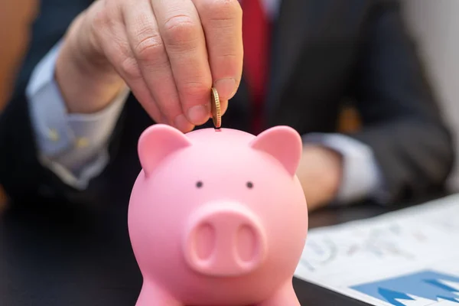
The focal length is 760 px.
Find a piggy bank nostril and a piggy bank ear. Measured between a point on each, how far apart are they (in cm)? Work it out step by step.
Piggy bank nostril: pixel (245, 243), depth ≈ 36.4 cm
Piggy bank ear: pixel (159, 145), depth ≈ 38.4 cm
Gap in the image plane ≈ 6.4 cm
Depth gap = 38.4 - 36.4 = 2.0 cm
Distance = √(gap in the image plane² + depth gap²) = √(6.4² + 2.0²) = 6.7 cm
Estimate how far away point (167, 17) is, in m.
0.415
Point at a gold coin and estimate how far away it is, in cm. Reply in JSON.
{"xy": [216, 109], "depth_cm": 41.4}
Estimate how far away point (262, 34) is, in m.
0.794
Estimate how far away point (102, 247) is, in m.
0.513
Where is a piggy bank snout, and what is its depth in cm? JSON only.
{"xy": [225, 240], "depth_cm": 36.1}
